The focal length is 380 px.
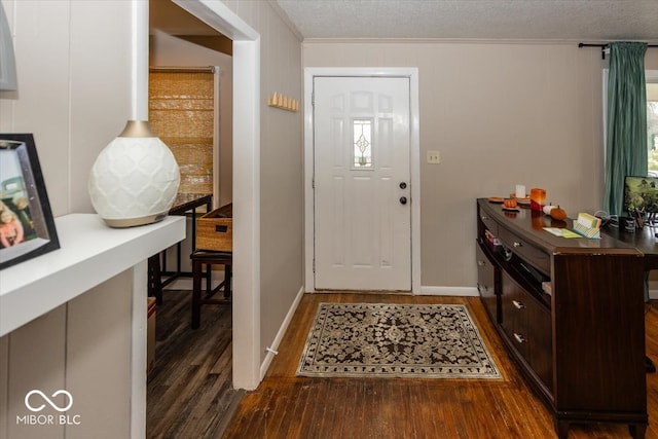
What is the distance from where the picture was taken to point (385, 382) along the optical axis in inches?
87.3

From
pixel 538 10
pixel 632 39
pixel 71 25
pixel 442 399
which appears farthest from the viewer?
pixel 632 39

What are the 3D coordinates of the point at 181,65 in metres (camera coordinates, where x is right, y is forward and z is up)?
(-1.37, 3.57, 1.43)

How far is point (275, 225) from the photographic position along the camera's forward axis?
2.58 m

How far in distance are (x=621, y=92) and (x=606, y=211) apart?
3.42ft

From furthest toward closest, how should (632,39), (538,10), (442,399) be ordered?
1. (632,39)
2. (538,10)
3. (442,399)

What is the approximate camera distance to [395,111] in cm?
362

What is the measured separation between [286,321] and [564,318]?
6.12 feet

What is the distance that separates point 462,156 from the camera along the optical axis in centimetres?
359

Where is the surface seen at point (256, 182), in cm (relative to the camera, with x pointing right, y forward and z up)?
(-40, 213, 20)

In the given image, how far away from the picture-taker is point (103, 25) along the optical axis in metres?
0.99

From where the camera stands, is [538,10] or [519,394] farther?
[538,10]

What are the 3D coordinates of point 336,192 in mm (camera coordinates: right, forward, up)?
(75, 3721, 259)

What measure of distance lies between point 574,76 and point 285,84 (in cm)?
264

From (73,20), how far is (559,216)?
263cm

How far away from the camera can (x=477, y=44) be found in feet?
11.5

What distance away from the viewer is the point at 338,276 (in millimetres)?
3775

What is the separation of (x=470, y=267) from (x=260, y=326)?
227 cm

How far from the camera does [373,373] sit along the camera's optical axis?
230 centimetres

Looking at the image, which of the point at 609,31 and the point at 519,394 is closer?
the point at 519,394

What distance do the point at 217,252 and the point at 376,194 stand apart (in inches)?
63.4

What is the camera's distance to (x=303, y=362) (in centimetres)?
244

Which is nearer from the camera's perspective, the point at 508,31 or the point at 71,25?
the point at 71,25
